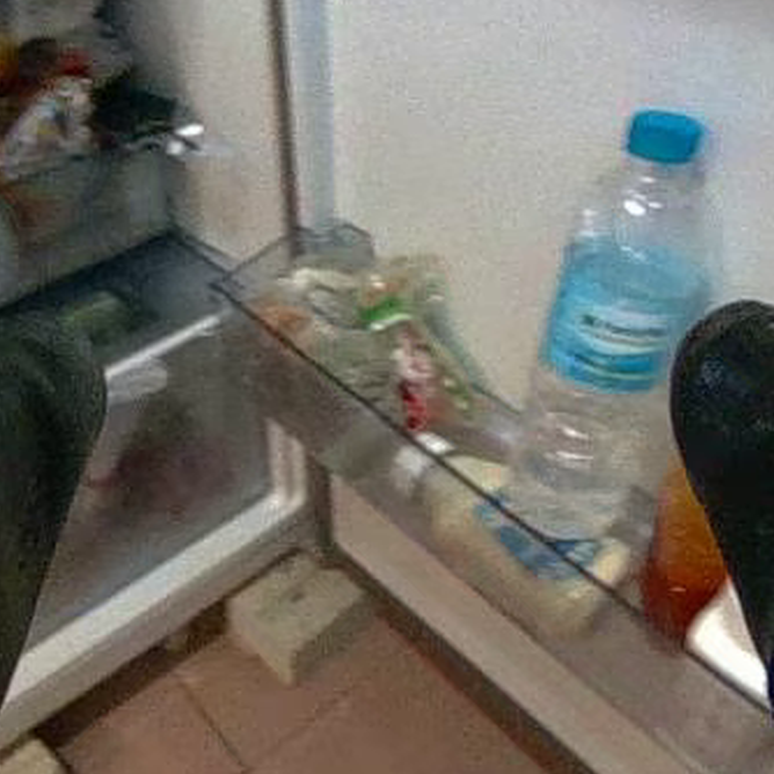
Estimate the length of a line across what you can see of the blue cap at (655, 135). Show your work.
True size ~ 3.0 cm
Endpoints: (628, 130), (699, 144)
Size in the image = sqrt((699 - 628)**2 + (144 - 130)**2) = 72 px
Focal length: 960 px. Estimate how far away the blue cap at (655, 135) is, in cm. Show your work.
Distance from the camera = focal length * true size / size in the image = 960 * 3.0 / 72 = 40.0 cm
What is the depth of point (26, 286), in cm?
79.0
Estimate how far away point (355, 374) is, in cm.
57.7
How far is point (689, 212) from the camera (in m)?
0.42
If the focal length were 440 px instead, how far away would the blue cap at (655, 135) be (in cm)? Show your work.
Distance from the camera = focal length * true size / size in the image = 440 * 3.0 / 72 = 18.3 cm
